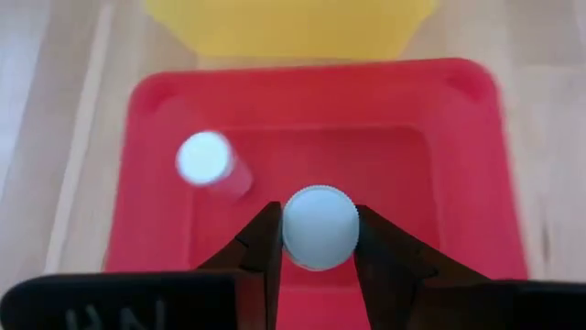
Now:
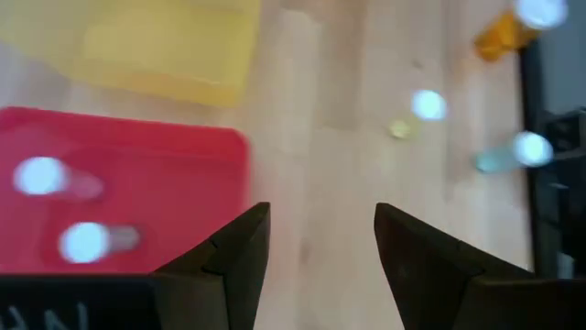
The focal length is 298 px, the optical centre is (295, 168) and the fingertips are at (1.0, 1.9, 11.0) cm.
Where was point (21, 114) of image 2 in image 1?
[169, 81]
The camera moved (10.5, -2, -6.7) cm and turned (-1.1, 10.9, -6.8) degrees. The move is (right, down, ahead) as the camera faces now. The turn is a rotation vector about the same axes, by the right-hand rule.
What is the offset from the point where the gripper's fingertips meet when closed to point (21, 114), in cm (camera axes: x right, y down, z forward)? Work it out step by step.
In image 1: (169, 81)
Lens distortion: small
With the camera's turn undone = (169, 81) rotated by (1.1, -10.9, 6.8) degrees = (108, 46)
Shift in x = 108 - 21 = 87 px
Pixels from centre = 108 - 295 = -187 px
Depth = (focal length · move right - pixels from centre · move ahead) / shift = (298 · 10.5 - (-187) · (-6.7)) / 87 = (3129 - 1252.9) / 87 = 1876.1 / 87 = 21.6 cm
Right of the camera ≈ -20.2 cm
Down from the camera ≈ -4.0 cm
Offset = (right, down, depth) - fingertips = (-20.2, -4.0, 21.6) - (1.0, 1.9, 11.0) = (-21.2, -5.9, 10.6) cm
Between the fingers? no
